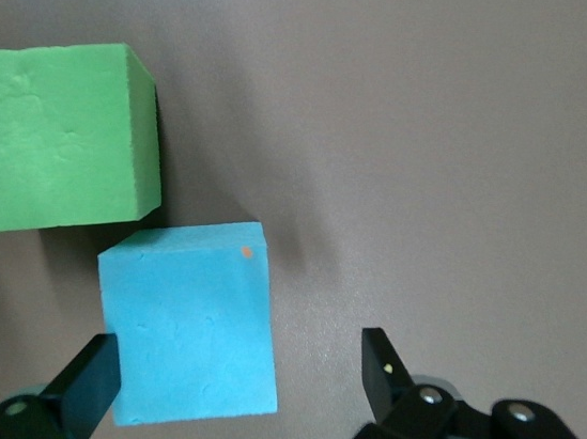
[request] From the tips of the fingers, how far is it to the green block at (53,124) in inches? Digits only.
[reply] 4.1
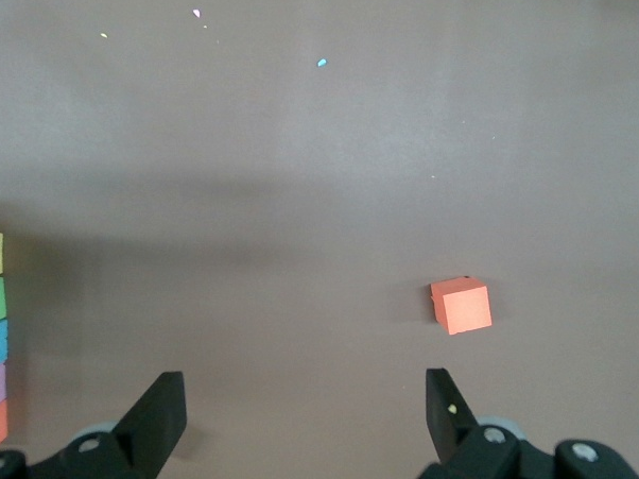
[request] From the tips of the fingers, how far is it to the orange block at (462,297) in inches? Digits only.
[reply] 17.3
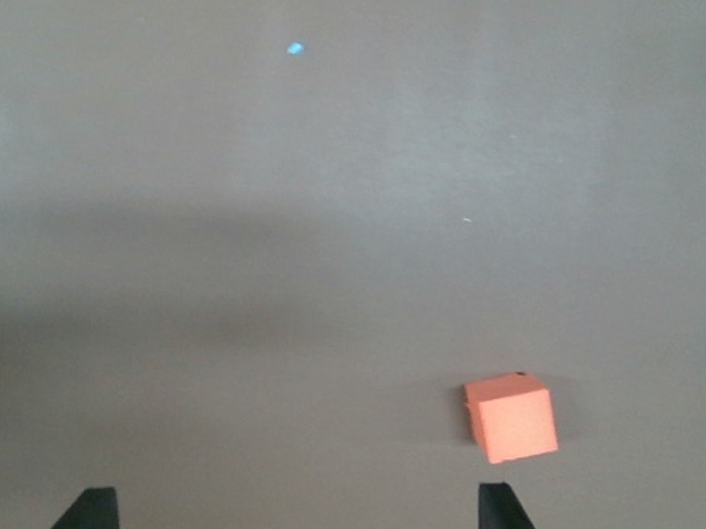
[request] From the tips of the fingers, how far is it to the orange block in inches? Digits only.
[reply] 16.3
